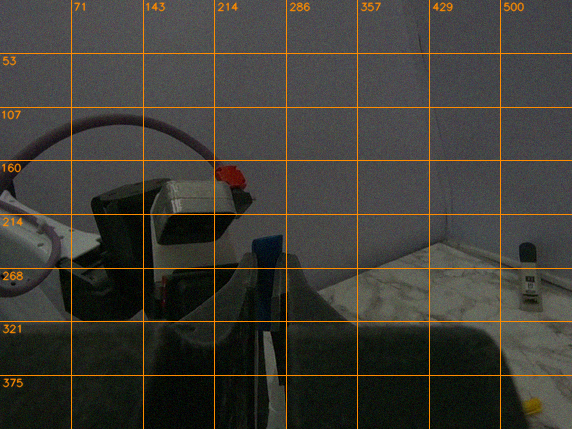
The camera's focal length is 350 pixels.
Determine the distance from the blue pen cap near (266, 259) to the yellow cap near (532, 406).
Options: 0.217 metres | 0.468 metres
0.468 metres
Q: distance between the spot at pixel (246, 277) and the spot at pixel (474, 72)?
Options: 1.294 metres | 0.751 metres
0.751 metres
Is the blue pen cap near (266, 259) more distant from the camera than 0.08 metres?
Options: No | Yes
Yes
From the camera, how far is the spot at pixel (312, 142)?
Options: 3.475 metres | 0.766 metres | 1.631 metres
0.766 metres
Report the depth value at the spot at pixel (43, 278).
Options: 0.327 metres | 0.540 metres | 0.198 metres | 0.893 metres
0.327 metres
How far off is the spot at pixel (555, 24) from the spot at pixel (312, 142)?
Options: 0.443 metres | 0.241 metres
0.443 metres
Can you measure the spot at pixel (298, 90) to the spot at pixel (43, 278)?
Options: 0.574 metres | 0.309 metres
0.574 metres
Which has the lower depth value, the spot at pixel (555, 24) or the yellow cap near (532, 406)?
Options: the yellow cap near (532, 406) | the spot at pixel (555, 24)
the yellow cap near (532, 406)
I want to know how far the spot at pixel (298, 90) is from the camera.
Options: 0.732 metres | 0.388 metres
0.732 metres
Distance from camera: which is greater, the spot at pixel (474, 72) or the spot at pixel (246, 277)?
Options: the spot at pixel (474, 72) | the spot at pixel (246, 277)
the spot at pixel (474, 72)
